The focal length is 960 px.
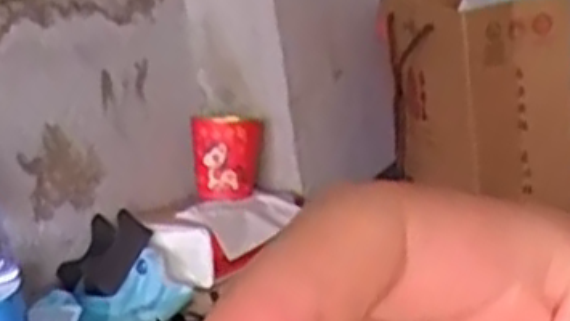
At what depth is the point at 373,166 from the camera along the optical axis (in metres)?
0.995

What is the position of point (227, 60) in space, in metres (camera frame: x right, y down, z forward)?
(-0.056, -0.098, 0.942)

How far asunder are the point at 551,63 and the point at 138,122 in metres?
0.369

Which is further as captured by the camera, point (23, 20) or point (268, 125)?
point (268, 125)

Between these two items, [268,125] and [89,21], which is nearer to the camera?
[89,21]

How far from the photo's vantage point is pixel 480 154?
78.8cm

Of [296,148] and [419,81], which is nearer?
[419,81]

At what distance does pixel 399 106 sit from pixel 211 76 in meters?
0.198

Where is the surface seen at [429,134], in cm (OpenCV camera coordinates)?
(12.3, -2.3, 81.9)

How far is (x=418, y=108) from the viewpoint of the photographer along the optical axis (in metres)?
0.836

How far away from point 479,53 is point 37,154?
1.186 feet

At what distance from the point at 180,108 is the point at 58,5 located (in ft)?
0.598

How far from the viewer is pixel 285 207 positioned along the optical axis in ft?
2.900

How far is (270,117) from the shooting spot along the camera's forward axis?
0.927 m

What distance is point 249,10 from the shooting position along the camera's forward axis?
91.4cm

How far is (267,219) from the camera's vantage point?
0.860 metres

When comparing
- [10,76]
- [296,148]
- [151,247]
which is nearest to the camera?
[10,76]

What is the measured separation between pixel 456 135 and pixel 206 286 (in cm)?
24.6

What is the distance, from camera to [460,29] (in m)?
0.764

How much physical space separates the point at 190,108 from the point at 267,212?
0.151m

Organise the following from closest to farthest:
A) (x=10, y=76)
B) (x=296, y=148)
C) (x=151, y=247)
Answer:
(x=10, y=76) → (x=151, y=247) → (x=296, y=148)

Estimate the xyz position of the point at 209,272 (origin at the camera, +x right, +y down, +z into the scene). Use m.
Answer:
(-0.063, 0.094, 0.813)

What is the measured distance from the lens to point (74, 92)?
32.11 inches
